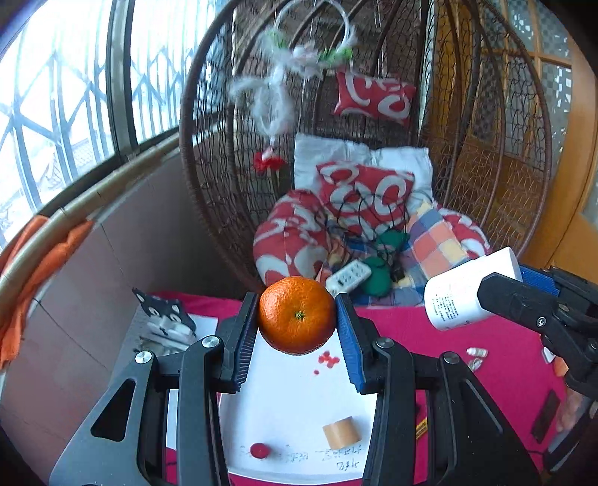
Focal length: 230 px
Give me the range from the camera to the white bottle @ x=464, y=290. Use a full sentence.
The distance between the lens and the white bottle @ x=464, y=290 is 3.5 in.

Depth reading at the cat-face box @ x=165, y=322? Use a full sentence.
The estimated depth of the cat-face box @ x=165, y=322 from the camera is 14.4 in.

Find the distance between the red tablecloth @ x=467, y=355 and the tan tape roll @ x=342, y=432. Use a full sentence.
Taking depth into account, the red tablecloth @ x=467, y=355 and the tan tape roll @ x=342, y=432 are 13.8 in apart.

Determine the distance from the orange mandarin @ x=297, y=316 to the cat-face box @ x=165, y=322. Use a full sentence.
Taking depth into account, the orange mandarin @ x=297, y=316 and the cat-face box @ x=165, y=322 are 15.0 in apart.

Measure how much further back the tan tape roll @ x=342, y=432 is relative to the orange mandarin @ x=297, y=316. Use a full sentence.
Depth-wise, the tan tape roll @ x=342, y=432 exceeds the orange mandarin @ x=297, y=316 by 6.2 in.

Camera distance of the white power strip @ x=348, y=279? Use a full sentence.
The white power strip @ x=348, y=279 is at a depth of 20.8 in.

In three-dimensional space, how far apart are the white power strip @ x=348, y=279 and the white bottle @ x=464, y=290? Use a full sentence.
Measured in 3D, the distance from the white power strip @ x=348, y=279 to the white bottle @ x=464, y=290 is 17.6 in.

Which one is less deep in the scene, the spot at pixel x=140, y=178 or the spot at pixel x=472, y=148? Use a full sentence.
Between the spot at pixel x=140, y=178 and the spot at pixel x=472, y=148, the one more in the foreground is the spot at pixel x=140, y=178.

